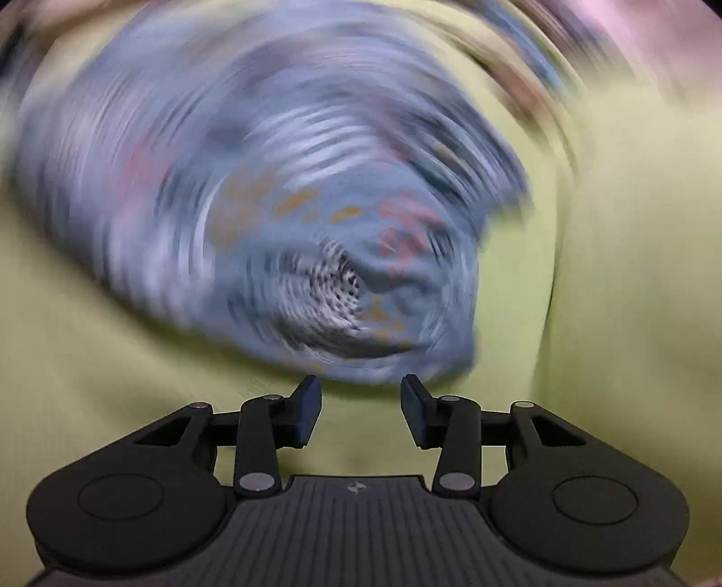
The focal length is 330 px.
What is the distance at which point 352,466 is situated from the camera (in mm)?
211

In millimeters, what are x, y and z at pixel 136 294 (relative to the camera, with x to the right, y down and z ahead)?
(-127, -8, 166)

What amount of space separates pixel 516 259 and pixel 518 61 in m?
0.566

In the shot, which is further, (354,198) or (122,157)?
(354,198)

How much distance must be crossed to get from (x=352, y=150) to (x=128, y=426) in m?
0.255

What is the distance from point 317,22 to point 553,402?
50.4 centimetres

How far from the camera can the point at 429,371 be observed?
0.249m

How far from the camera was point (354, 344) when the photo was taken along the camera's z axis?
0.733 ft

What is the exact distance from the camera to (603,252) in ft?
1.102

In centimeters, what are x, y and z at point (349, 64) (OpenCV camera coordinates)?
(-0.7, -25.5, 28.8)

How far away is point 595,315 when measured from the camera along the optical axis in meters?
0.297

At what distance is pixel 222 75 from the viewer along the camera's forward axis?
0.715 ft

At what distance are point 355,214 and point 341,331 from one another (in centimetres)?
8.5

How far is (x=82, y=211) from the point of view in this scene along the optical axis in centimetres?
15.3

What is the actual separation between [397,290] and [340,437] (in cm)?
11.0

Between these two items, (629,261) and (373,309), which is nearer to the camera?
(373,309)

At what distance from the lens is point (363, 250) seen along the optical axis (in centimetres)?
23.2

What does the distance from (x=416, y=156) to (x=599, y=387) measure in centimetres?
27.7

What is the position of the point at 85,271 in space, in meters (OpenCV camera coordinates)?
(-0.160, -0.022, 0.152)

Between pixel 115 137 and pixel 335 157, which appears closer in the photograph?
pixel 115 137

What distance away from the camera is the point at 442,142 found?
1.028ft
